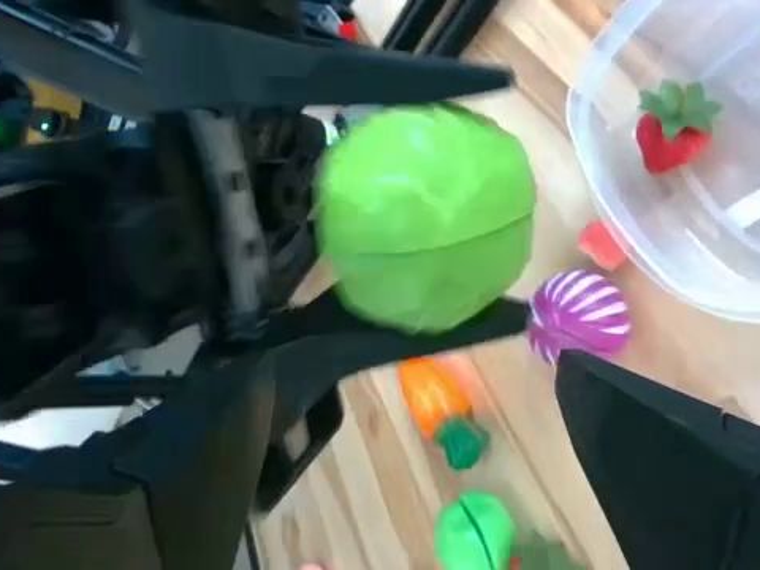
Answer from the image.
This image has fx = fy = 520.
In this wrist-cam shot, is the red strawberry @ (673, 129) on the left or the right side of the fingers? right
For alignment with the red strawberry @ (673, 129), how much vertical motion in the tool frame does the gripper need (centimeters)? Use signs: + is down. -4.1
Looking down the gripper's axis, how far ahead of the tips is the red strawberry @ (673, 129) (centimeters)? 15.2
